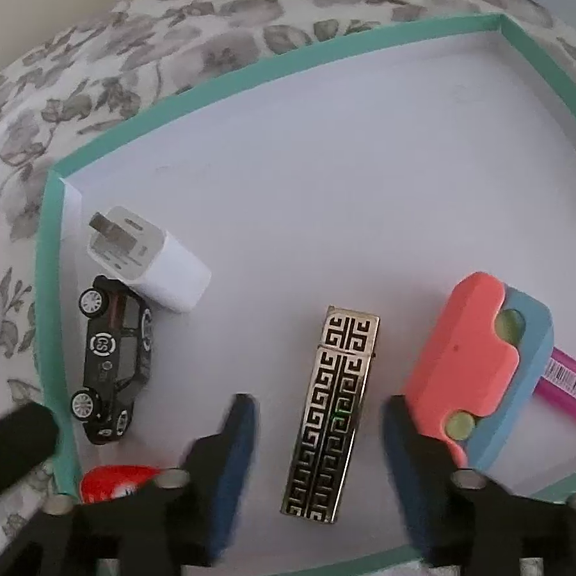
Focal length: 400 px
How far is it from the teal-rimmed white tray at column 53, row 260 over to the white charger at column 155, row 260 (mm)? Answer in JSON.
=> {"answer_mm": 93}
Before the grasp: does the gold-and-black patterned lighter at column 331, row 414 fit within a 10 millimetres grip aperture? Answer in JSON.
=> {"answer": false}
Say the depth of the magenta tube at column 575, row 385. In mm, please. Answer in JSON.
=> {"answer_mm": 127}
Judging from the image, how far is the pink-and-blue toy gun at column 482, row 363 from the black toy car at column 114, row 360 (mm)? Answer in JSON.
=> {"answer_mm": 138}
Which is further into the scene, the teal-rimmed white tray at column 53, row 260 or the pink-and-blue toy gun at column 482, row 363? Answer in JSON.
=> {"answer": "teal-rimmed white tray"}
